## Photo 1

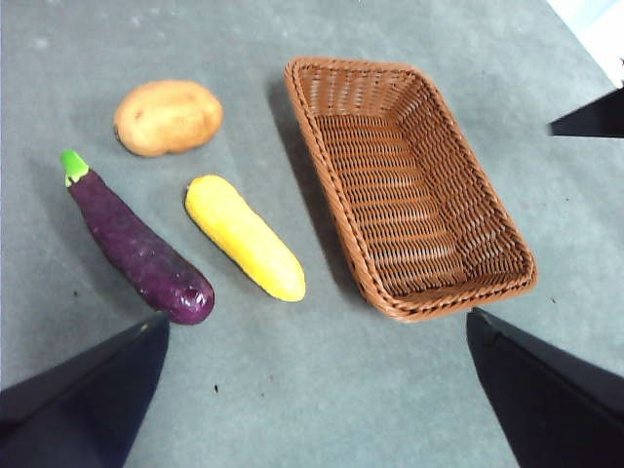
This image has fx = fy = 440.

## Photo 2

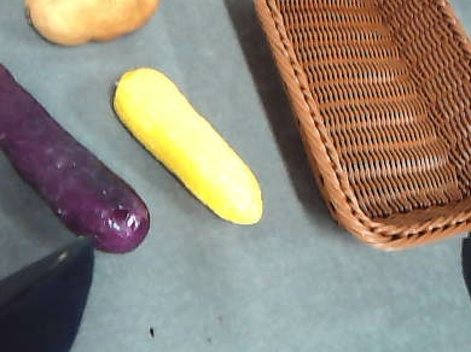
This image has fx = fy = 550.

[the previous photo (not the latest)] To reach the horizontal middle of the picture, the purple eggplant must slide right.
